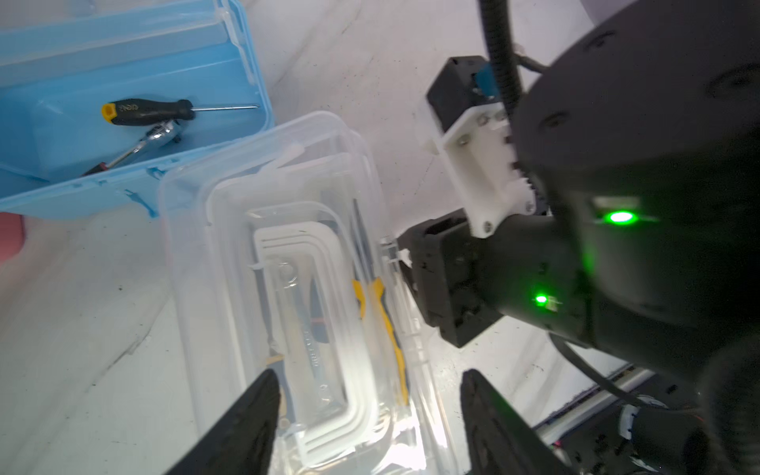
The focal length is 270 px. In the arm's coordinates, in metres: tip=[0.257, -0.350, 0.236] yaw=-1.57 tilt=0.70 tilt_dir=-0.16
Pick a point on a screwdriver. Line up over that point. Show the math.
Screwdriver: at (128, 111)
Spot straight below the gripper: (350, 324)
Gap right in the image ≈ -0.248 m
Gap up in the image ≈ 0.217 m
Image right, in the arm's axes = (cos(yaw), sin(yaw)) = (cos(-1.57), sin(-1.57)) = (0.001, -1.000)
Image up, in the arm's axes = (-sin(yaw), cos(yaw)) = (1.000, 0.001)
Move = gap right × image right + gap up × image up = -0.248 × (0.001, -1.000) + 0.217 × (1.000, 0.001) = (0.217, 0.248) m
Goal = tip + move = (0.257, -0.350) + (0.217, 0.248) = (0.474, -0.102) m
Distance to move = √(0.217² + 0.248²) = 0.330 m
Lined up before moving (within 0.02 m)? 0.330 ≥ 0.02, so no
